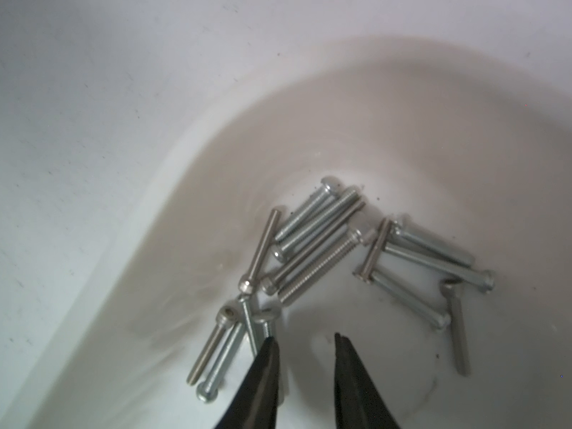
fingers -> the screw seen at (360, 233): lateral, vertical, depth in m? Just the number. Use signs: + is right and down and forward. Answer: (0.025, -0.034, 0.027)
